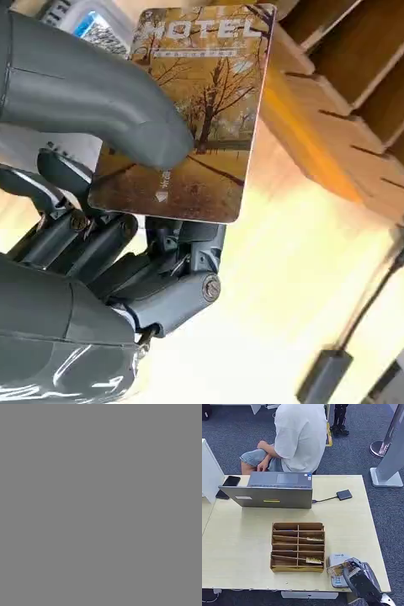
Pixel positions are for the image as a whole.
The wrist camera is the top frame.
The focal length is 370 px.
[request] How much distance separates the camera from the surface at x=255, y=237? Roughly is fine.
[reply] Approximately 0.30 meters
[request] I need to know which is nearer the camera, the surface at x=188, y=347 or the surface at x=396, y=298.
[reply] The surface at x=188, y=347
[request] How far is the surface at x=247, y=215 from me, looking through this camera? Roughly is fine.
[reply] Approximately 0.29 meters
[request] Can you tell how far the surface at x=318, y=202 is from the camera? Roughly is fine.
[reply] Approximately 0.33 meters
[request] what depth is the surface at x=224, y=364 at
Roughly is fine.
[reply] Approximately 0.35 meters
